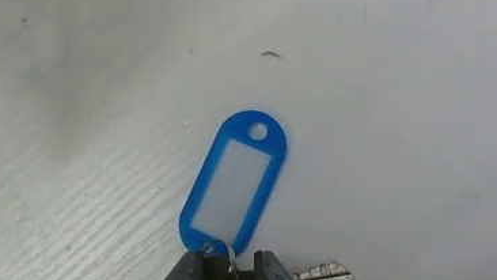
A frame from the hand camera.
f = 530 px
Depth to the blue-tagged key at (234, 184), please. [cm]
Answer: 16.1 cm
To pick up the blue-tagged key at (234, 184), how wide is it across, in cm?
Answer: 2.2 cm
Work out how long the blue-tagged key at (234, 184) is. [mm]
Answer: 45 mm
